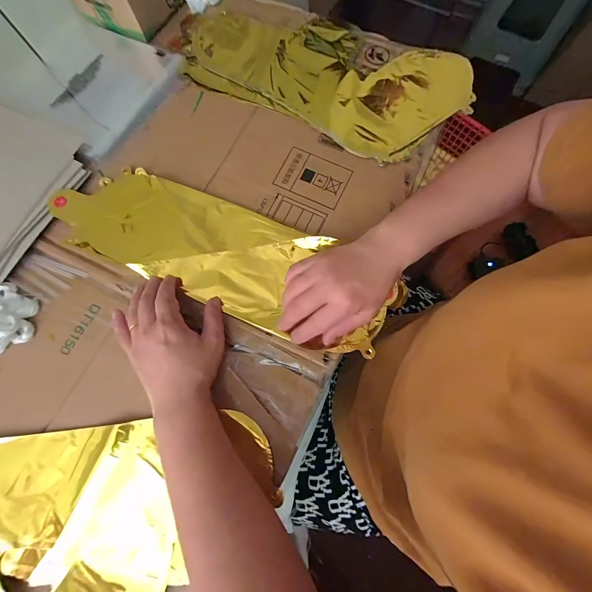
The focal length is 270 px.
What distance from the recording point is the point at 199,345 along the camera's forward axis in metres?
0.278

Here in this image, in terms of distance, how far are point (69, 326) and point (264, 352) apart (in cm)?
23.5

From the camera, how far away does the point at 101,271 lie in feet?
1.117

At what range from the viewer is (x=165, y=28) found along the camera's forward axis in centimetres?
45.8

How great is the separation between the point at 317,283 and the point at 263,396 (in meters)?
0.144

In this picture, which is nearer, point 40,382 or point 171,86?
point 40,382

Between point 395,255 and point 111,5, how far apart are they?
1.823ft

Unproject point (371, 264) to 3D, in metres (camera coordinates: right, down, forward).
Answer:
(0.073, -0.030, 0.265)

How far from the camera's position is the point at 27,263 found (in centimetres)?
34.5

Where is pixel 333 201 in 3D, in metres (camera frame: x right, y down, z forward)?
(0.050, -0.123, 0.359)

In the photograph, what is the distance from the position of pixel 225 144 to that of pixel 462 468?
0.432 metres

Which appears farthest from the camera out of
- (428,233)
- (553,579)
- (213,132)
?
(213,132)

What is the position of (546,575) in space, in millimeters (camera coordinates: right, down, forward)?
(108, 120, 118)

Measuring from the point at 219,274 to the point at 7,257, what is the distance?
0.881 feet

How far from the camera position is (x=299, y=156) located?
0.374m

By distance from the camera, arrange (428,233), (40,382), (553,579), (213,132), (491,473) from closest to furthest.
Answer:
1. (553,579)
2. (491,473)
3. (428,233)
4. (40,382)
5. (213,132)

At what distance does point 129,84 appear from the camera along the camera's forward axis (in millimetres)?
458

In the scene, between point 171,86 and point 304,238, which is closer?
point 304,238

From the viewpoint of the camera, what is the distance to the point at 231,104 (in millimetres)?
399

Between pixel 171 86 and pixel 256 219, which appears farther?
pixel 171 86

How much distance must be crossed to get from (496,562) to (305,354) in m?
0.211

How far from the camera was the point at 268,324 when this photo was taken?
318mm

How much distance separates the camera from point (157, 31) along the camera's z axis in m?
0.448
